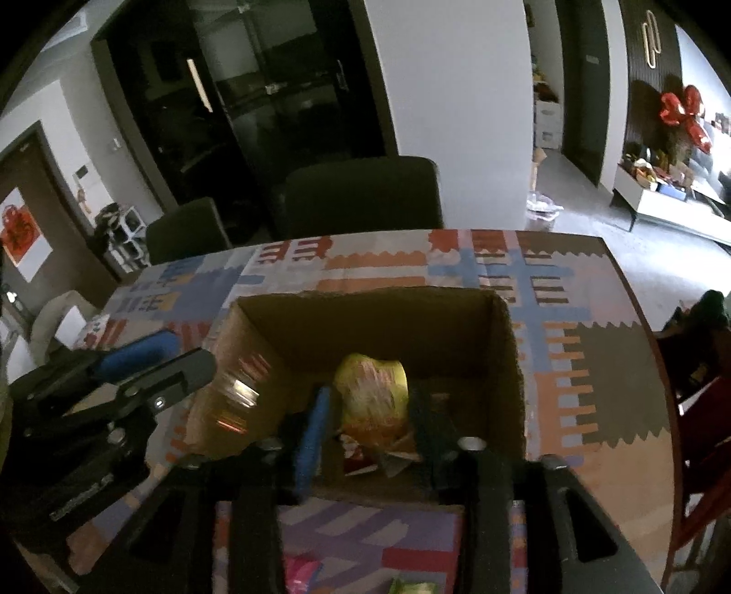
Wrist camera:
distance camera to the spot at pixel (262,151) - 124 centimeters
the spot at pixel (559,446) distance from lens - 23 centimeters
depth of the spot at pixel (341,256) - 50 centimeters
